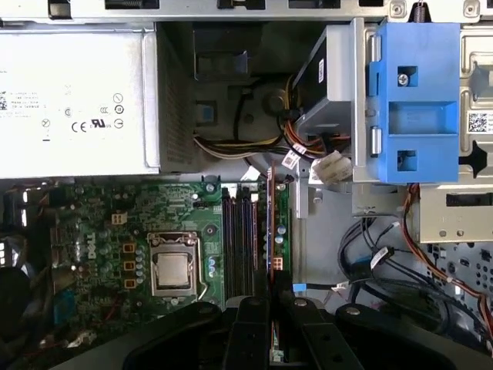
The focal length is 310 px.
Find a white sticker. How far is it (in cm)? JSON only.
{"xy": [479, 122], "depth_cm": 16.4}
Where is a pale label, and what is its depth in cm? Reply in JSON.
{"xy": [69, 100], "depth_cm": 16.2}
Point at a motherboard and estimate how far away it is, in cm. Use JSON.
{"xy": [115, 231], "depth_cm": 30.8}
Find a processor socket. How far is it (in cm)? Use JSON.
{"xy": [173, 270], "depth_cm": 30.7}
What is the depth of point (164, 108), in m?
0.176
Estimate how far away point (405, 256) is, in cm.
33.2
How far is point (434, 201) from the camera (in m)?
0.167
